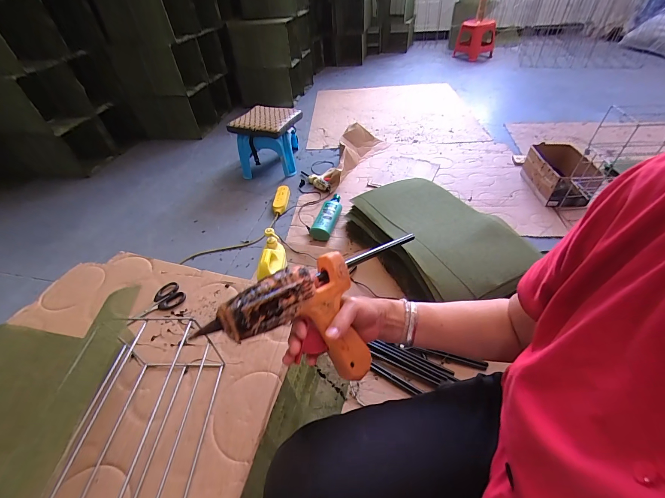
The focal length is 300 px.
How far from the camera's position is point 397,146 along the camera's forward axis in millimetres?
1707

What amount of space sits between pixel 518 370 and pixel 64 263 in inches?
61.22

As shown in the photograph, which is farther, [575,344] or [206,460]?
[206,460]

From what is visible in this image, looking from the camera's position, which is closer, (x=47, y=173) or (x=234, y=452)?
(x=234, y=452)

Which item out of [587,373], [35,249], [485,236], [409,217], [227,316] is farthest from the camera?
[35,249]

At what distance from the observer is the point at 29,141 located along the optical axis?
5.023 ft

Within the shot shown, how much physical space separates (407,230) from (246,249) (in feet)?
2.056

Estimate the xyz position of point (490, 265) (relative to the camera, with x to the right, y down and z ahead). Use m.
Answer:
(0.440, 0.045, 0.839)

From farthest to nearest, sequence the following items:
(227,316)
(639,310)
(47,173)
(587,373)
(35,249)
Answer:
1. (47,173)
2. (35,249)
3. (227,316)
4. (587,373)
5. (639,310)

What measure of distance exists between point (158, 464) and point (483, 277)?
79.6cm

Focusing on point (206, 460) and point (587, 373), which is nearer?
point (587, 373)

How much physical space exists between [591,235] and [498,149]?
163.3cm

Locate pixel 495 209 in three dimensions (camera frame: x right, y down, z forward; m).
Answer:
(0.690, -0.168, 1.277)

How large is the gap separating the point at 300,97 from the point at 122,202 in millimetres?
1515

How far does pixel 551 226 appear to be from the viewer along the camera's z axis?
116.9 cm

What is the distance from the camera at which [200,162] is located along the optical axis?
1.755 meters

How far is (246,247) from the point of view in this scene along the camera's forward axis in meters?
1.204

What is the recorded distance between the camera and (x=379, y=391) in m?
0.780

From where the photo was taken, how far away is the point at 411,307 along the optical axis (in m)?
0.418

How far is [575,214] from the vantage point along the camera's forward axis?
1.194 meters

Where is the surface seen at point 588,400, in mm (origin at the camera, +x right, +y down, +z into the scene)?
(178, 106, 210)

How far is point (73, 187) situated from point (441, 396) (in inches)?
80.31

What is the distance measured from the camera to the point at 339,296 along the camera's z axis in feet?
1.198
